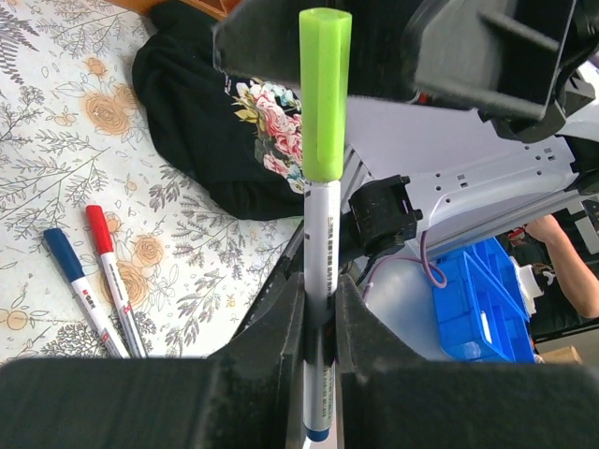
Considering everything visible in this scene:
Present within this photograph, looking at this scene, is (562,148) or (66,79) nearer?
(66,79)

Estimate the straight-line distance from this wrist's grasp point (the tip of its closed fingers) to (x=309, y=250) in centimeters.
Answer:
3.8

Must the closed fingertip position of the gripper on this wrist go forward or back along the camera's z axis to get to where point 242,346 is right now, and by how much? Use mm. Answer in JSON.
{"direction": "back", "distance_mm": 68}

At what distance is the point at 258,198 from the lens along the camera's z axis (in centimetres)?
46.9

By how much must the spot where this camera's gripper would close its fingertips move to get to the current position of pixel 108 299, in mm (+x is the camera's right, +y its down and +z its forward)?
(-157, 38, 176)

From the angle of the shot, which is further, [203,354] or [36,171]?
[203,354]

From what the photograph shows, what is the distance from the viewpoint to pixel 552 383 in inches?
1.21

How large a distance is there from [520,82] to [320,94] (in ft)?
0.284

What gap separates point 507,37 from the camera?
125 millimetres

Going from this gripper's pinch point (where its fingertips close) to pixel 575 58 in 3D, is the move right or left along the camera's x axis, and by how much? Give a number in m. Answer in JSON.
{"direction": "right", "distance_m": 0.168}

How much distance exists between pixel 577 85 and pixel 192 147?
0.349 m

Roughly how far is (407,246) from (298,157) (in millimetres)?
340

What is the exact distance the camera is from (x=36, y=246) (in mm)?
303

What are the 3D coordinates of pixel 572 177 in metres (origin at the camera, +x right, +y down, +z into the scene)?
(0.313, -0.054, 0.438)

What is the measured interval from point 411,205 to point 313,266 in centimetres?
37.8

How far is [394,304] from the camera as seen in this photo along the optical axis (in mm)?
672

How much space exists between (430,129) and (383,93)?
0.628 meters

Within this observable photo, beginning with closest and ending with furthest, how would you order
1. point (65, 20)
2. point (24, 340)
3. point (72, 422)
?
point (72, 422), point (24, 340), point (65, 20)

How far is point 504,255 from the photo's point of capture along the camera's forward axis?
1.136 metres

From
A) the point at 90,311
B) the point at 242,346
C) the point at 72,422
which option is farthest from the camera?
the point at 90,311

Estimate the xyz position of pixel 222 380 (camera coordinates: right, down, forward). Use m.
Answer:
(-0.006, 0.013, 0.033)

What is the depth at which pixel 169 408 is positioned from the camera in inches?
1.24

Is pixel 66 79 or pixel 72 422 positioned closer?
pixel 72 422

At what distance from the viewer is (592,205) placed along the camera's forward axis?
856mm

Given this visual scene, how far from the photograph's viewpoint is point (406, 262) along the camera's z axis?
2.573ft

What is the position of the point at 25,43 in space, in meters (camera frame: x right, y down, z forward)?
(-0.238, -0.158, 0.367)

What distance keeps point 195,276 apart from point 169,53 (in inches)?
9.46
